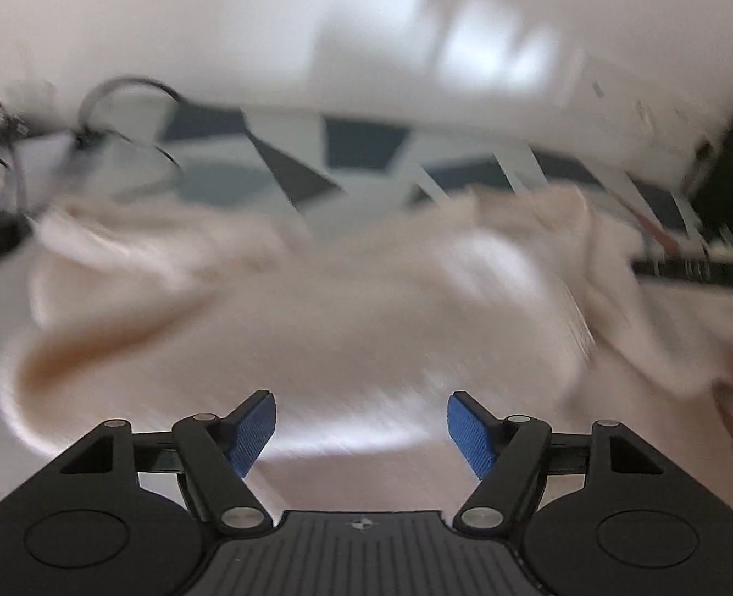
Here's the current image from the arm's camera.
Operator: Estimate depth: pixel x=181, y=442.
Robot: About 81 mm.
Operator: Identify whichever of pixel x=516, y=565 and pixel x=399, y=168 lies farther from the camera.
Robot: Pixel x=399, y=168.
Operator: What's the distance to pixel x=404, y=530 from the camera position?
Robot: About 58 mm.
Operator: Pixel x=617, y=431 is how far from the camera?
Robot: About 84 mm.
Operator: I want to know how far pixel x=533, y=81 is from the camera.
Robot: About 422 mm.
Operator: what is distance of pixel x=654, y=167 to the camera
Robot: About 502 mm.
